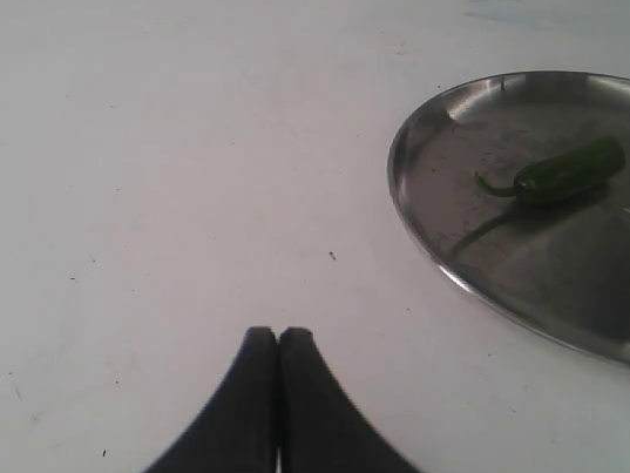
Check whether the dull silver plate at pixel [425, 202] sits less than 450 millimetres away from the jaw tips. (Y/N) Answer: Y
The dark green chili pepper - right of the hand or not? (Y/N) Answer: Y
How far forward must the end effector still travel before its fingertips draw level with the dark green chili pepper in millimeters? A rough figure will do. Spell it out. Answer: two hundred fifteen millimetres
